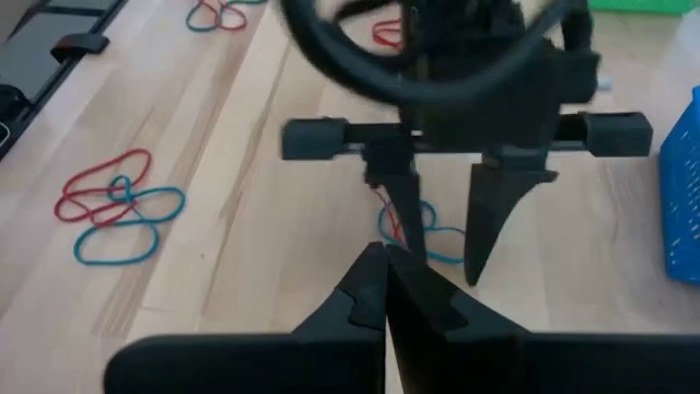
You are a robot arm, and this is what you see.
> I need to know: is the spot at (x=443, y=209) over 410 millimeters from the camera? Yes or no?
no
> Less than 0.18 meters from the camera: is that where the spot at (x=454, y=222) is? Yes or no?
no
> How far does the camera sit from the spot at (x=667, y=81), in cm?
It's roughly 35.1 centimeters from the lens.
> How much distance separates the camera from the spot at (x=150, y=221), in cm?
I'd say 28.1 centimeters.
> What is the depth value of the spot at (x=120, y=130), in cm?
Maybe 33.2 centimeters.
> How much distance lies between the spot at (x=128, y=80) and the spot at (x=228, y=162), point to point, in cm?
I'd say 16.7 centimeters.
